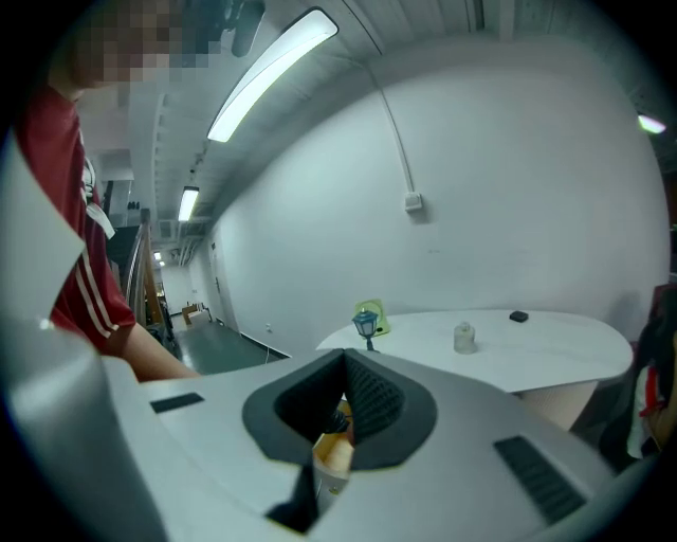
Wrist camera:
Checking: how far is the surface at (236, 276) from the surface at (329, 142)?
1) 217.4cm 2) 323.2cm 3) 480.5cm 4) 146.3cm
1
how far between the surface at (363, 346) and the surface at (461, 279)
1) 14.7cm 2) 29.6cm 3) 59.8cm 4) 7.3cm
3
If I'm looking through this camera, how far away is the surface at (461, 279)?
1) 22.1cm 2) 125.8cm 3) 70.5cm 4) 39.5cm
3
